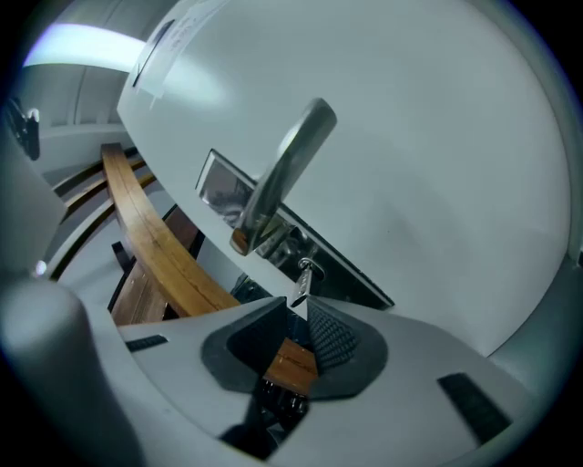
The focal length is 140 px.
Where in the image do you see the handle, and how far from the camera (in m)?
(284, 172), 0.084 m

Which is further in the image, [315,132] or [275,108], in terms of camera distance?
[275,108]

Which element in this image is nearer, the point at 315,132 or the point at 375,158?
the point at 315,132

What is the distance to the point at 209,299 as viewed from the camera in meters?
0.39

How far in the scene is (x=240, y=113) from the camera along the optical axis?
134mm

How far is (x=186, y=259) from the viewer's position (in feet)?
1.40

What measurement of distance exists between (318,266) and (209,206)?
0.18 m

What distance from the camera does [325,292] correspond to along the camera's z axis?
0.18 meters

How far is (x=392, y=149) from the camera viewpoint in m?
0.11

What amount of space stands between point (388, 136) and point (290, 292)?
0.23 m

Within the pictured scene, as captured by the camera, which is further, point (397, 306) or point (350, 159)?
point (397, 306)

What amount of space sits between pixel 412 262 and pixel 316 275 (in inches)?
4.83

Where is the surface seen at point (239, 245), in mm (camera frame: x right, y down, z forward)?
(-44, 11, 107)

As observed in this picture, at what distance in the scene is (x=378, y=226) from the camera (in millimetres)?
137

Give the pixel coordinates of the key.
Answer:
(301,285)

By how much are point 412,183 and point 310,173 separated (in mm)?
110

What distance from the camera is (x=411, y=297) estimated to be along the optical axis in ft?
0.49

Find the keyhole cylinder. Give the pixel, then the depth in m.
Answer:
[309, 265], 0.167 m

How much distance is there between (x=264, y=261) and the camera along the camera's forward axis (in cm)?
19.5

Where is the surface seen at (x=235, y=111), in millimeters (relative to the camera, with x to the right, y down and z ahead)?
(-73, -152, 134)
